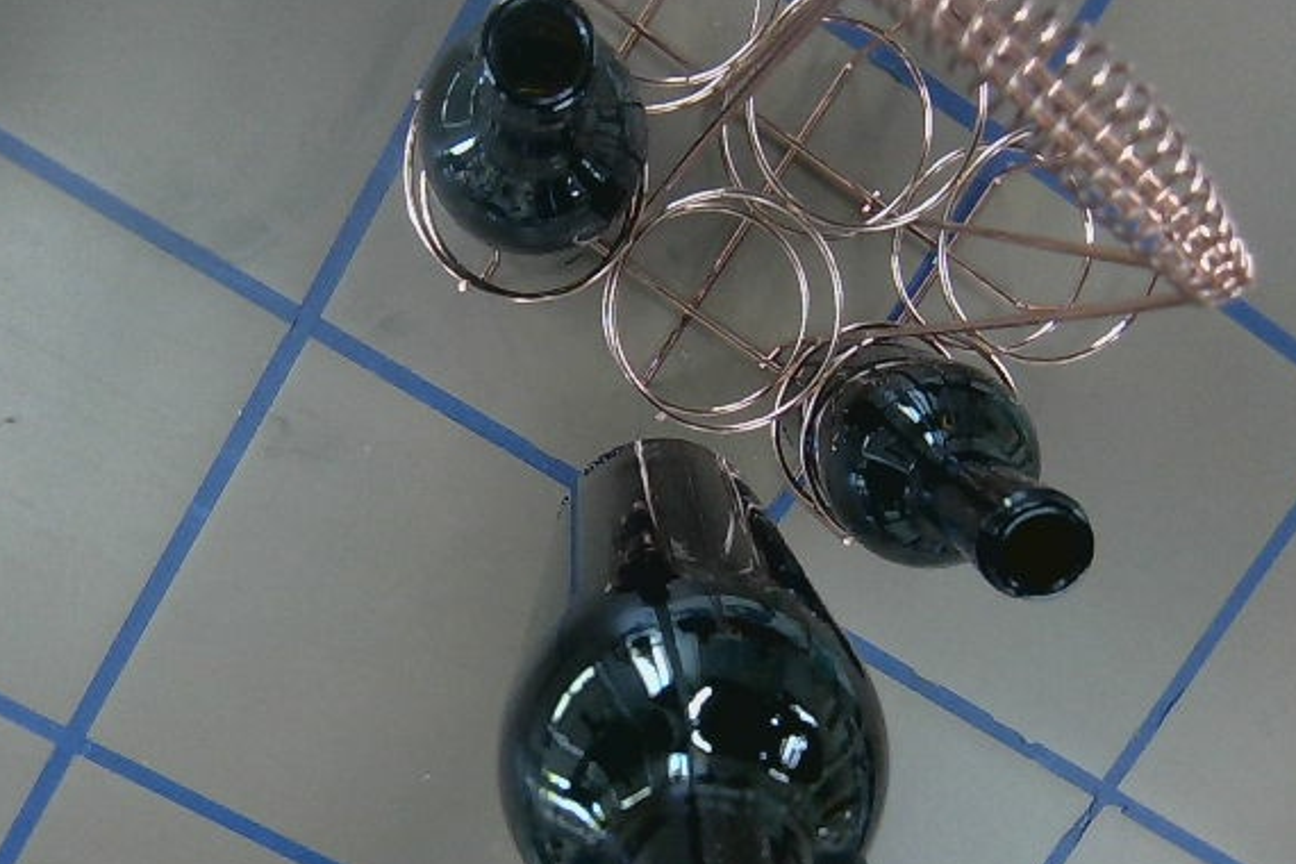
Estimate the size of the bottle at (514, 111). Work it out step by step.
Real span ≈ 6.7 cm
Edges: (466, 40), (598, 233)
Span in pixels = √((598 - 466)² + (233 - 40)²) = 234 px
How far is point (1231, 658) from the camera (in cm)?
55.3
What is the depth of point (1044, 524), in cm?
26.3
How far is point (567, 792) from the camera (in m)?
0.17
